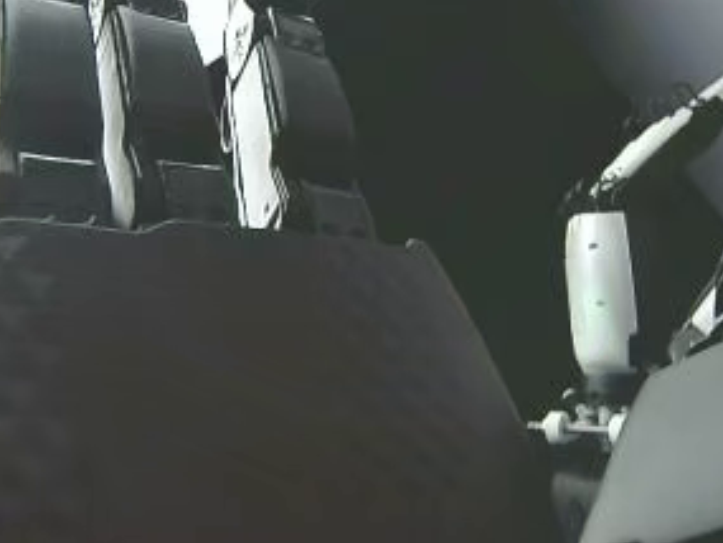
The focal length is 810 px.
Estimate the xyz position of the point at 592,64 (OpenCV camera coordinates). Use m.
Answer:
(0.215, -0.193, 0.752)

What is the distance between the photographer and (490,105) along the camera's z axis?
716 millimetres

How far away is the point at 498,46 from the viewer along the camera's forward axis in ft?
2.309

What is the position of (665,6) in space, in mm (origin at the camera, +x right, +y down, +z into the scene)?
(205, -178, 538)

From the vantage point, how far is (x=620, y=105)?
75.9cm

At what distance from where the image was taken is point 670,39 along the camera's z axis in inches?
22.28

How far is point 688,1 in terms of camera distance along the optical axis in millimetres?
506

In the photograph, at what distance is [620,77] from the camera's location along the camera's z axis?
715 millimetres

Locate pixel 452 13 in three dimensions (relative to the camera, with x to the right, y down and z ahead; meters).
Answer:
(0.077, -0.218, 0.671)

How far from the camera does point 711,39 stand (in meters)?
0.510

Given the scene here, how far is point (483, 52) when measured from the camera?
698 millimetres

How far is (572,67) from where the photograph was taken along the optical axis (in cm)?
74.8
